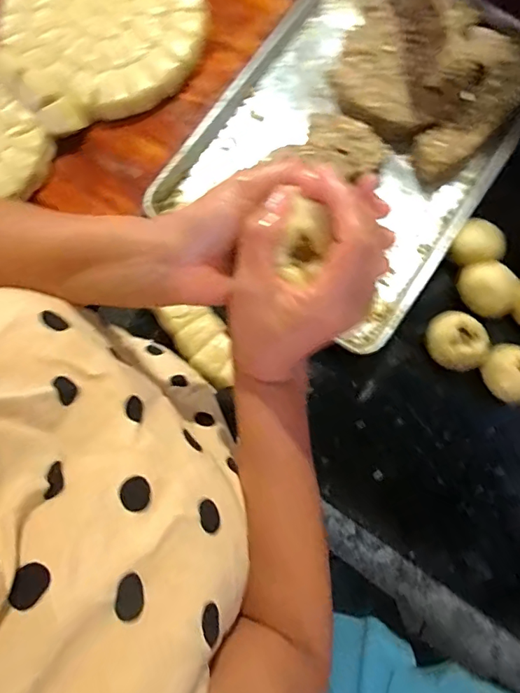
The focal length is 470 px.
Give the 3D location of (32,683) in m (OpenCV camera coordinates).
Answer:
(-0.085, 0.123, 0.183)

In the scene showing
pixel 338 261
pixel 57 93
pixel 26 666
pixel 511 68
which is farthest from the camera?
pixel 511 68

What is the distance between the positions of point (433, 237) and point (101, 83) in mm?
555

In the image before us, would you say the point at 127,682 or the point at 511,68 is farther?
the point at 511,68

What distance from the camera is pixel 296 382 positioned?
32.3cm

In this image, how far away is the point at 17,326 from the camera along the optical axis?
0.895ft

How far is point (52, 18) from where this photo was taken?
0.684m

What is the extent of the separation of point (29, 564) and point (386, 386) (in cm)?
56.0

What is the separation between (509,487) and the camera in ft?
2.237

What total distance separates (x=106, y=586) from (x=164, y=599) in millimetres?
32

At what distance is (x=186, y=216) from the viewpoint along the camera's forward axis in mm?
275

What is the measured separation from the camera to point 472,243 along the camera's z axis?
0.671 m

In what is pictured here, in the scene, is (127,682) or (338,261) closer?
(127,682)

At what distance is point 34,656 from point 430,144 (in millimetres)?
743

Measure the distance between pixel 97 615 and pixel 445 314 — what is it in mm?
588

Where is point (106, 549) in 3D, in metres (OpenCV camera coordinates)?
(-0.075, 0.096, 0.233)

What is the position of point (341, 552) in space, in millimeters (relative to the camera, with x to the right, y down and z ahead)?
(108, 275, 682)

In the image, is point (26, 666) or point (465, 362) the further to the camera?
point (465, 362)

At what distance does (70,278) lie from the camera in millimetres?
307

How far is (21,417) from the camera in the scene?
0.245 meters

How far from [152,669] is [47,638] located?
4.8cm

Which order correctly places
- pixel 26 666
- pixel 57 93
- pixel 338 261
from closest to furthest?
pixel 26 666 < pixel 338 261 < pixel 57 93

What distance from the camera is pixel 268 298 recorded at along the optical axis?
10.42 inches
